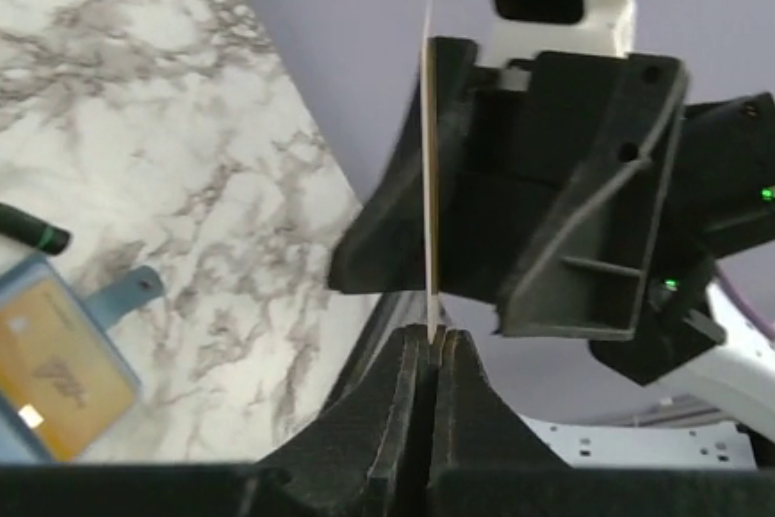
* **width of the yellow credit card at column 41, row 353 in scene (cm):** 5.6
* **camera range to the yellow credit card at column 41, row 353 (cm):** 36.4
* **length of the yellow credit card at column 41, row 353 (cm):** 8.5
